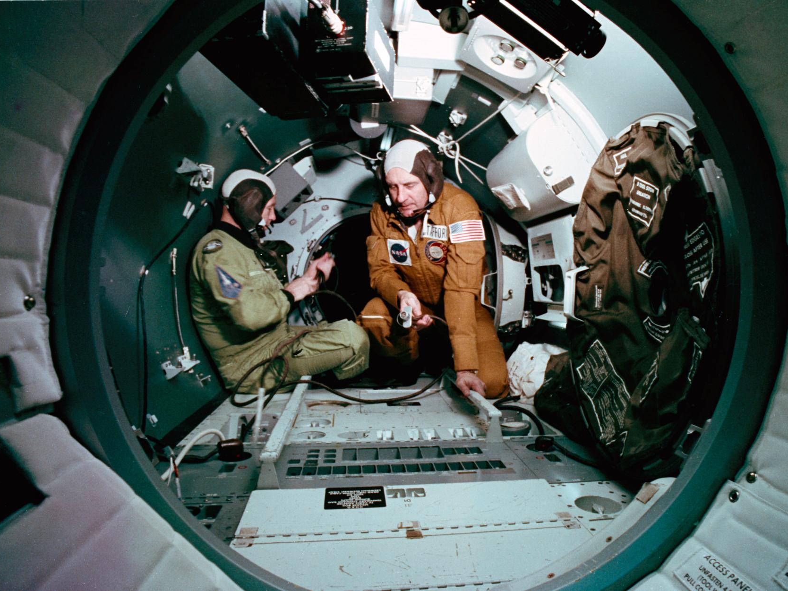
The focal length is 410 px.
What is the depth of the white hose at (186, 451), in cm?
147.3
